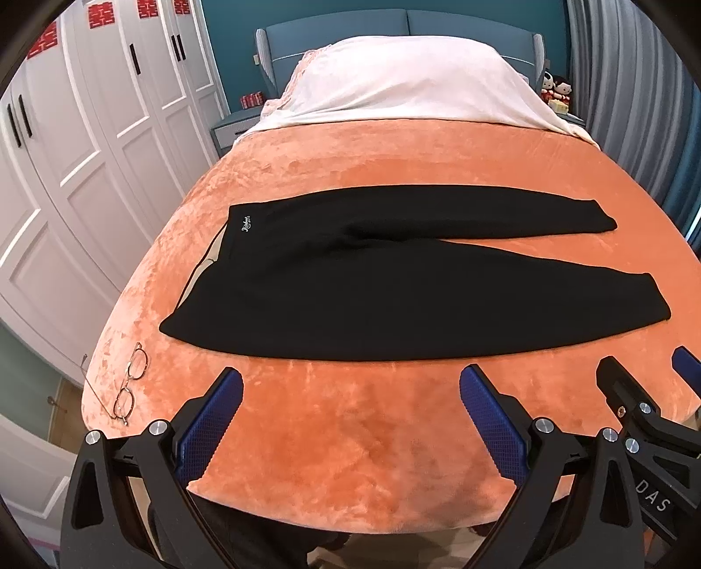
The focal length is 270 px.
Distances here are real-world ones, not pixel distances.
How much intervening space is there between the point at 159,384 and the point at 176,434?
1.183 ft

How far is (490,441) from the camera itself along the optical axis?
0.082 m

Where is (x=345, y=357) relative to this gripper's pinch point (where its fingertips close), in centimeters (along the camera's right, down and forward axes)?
(-1.1, 4.0, 20.9)

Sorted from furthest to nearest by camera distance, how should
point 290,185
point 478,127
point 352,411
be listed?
1. point 478,127
2. point 290,185
3. point 352,411

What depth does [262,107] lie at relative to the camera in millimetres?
1778

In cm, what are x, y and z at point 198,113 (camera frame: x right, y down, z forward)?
(-121.0, -144.4, 147.3)

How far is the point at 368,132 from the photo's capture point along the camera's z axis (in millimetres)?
852

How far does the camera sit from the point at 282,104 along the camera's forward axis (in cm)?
127.9

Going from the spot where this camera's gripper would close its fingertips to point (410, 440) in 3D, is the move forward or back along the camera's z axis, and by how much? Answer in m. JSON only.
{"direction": "forward", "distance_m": 0.141}

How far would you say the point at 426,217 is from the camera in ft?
1.620

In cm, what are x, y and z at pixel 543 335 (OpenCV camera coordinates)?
(27.4, 5.3, 32.2)

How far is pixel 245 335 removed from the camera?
37.0cm

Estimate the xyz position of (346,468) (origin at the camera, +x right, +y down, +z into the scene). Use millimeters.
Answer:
(-8, 186, 256)

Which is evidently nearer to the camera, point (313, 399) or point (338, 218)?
point (313, 399)

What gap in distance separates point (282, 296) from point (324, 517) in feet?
1.031

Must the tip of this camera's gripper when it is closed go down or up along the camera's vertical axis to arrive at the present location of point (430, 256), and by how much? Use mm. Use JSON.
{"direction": "up", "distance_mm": 105}

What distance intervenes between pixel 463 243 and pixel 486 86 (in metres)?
1.023

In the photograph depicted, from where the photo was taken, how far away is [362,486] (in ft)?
0.795

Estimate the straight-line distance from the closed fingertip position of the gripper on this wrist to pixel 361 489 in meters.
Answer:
0.203

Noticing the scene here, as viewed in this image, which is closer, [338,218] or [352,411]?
[352,411]

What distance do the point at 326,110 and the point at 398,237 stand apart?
990mm

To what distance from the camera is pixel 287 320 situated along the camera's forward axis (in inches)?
14.98

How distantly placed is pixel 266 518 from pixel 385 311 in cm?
31.7

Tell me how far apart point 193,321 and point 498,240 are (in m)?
0.553

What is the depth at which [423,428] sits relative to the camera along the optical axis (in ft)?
0.912

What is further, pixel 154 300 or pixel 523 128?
pixel 523 128

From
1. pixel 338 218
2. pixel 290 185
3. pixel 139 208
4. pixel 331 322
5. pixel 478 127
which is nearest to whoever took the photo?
pixel 331 322
